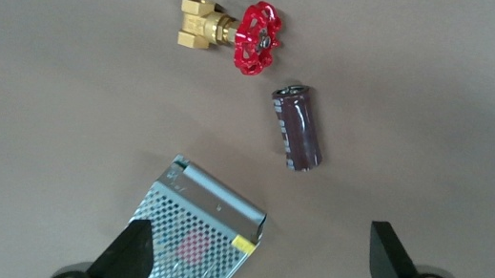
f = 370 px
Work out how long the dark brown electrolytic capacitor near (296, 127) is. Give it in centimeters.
6.7

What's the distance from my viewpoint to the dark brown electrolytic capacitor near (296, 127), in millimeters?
283

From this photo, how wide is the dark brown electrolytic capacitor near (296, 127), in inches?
1.1

